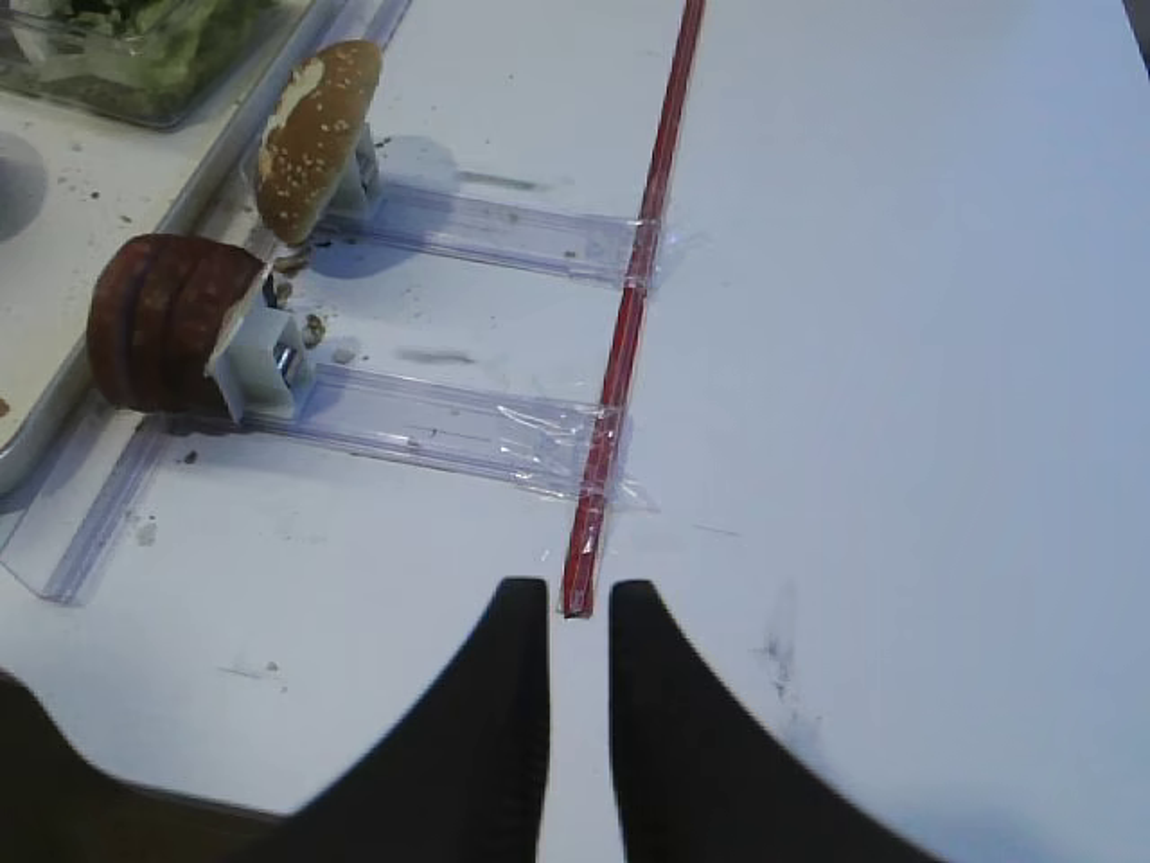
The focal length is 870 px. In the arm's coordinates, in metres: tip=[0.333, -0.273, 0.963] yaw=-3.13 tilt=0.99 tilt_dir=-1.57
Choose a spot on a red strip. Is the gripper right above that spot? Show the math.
Red strip: pixel (584, 543)
Going straight down, the gripper lands at: (565, 850)
Error right in the image ~ 0.006 m
Error up in the image ~ 0.097 m
Image right, in the arm's axes = (cos(yaw), sin(yaw)) = (cos(-3.13), sin(-3.13)) = (-1.000, -0.012)
Image up, in the arm's axes = (-sin(yaw), cos(yaw)) = (0.012, -1.000)
Move = error right * image right + error up * image up = 0.006 * (-1.000, -0.012) + 0.097 * (0.012, -1.000) = (-0.005, -0.097) m
Target = tip + move = (0.333, -0.273) + (-0.005, -0.097) = (0.328, -0.370) m
Length of the move = sqrt((-0.005)**2 + (-0.097)**2) = 0.097 m
Lined up (within 0.02 m)? 0.097 >= 0.02, so no
